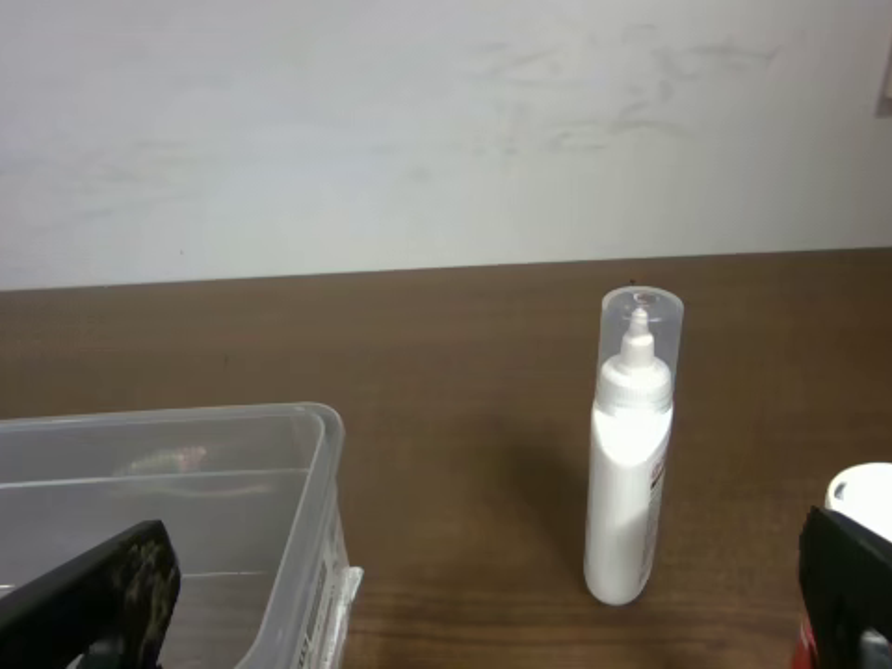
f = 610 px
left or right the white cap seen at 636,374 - Right
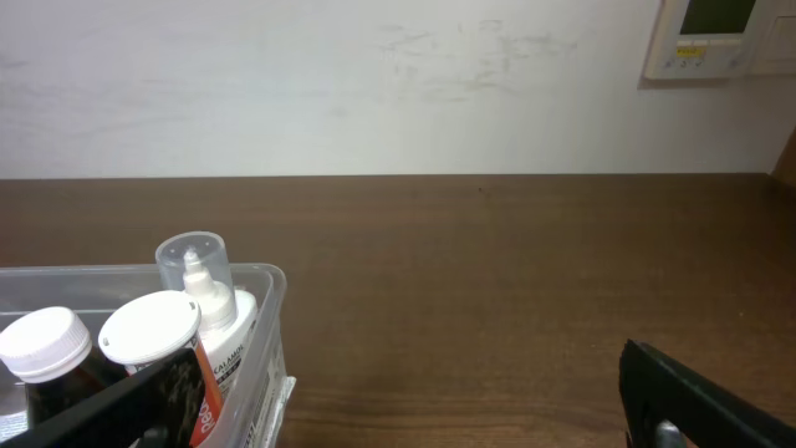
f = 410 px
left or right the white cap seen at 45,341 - Left
